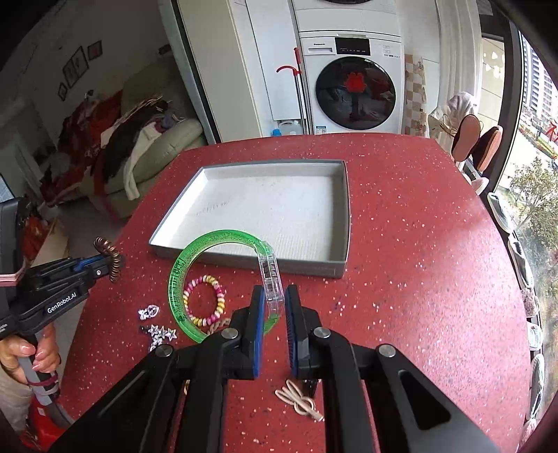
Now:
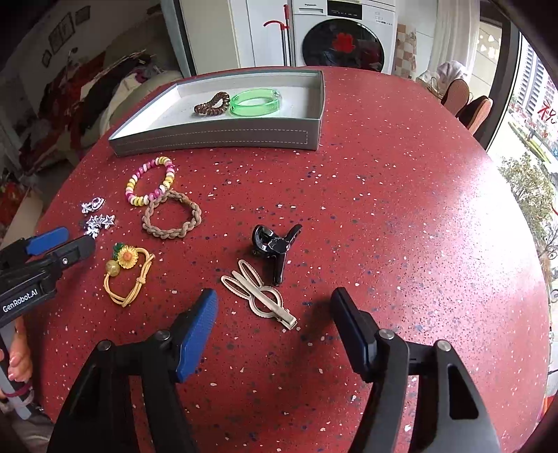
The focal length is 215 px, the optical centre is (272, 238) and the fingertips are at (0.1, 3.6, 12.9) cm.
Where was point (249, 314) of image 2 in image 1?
[294, 413]
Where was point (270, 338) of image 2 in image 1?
[306, 425]
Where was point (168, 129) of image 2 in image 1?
[209, 253]
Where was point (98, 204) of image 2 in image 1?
[154, 312]
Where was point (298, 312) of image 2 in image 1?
[322, 410]
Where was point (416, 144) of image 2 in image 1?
[428, 248]
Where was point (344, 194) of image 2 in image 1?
[361, 325]
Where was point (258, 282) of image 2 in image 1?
[300, 394]
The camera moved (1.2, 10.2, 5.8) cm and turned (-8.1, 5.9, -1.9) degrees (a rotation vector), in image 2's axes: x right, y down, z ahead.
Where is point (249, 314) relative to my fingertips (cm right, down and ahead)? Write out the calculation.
Match in image 1: (294, 413)
Lens distortion: too large to triangulate
Depth by eye ≈ 12.4 cm
Right of the camera ≈ -1.4 cm
Down from the camera ≈ 4.7 cm
From the fingertips = (right, down, depth) - fingertips = (-1.4, 4.7, 12.4) - (0.1, 3.6, 12.9) = (-1.5, 1.1, -0.5) cm
Is that point where the fingertips would close? yes
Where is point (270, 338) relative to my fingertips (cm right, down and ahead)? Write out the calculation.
Match in image 1: (306, 425)
Lens distortion: too large to triangulate
Depth by eye ≈ 11.6 cm
Right of the camera ≈ -0.2 cm
Down from the camera ≈ 5.9 cm
From the fingertips = (right, down, depth) - fingertips = (-0.2, 5.9, 11.6) - (0.1, 3.6, 12.9) = (-0.3, 2.3, -1.3) cm
Is that point where the fingertips would close? maybe
